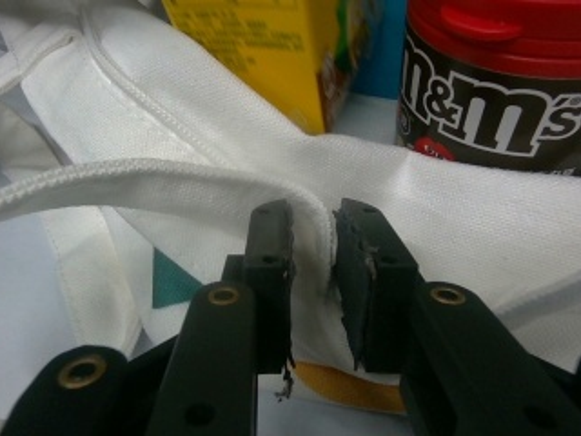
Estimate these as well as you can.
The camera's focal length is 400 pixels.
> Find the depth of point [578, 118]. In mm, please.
88 millimeters.
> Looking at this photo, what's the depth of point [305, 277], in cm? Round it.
10 centimeters.
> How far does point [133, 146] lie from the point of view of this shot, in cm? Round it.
10 centimeters.
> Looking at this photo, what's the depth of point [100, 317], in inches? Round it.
5 inches.
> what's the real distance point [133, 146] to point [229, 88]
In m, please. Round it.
0.04 meters.
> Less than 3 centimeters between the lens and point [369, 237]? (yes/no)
No.
